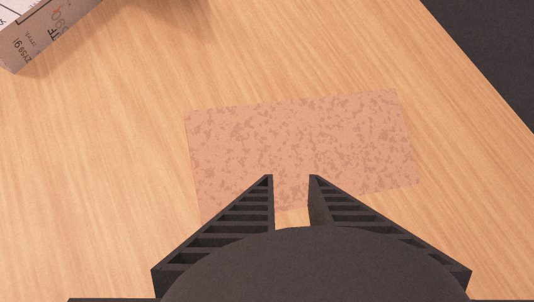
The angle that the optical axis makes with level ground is 62°.
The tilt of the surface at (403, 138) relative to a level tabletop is 14°.
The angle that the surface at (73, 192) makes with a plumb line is 90°.
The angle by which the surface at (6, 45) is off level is 90°.
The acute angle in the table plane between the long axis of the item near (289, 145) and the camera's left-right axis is 14°.
